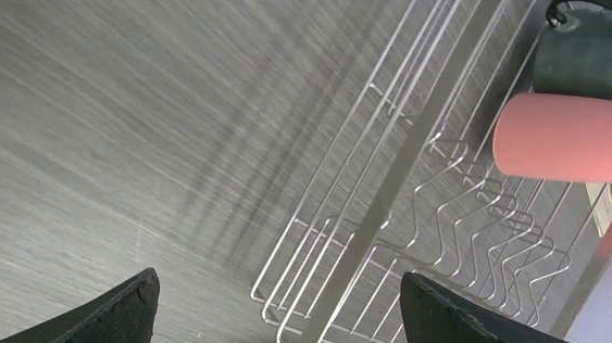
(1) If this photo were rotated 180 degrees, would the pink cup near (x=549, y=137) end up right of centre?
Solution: no
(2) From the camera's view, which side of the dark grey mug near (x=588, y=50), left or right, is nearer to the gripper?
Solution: left
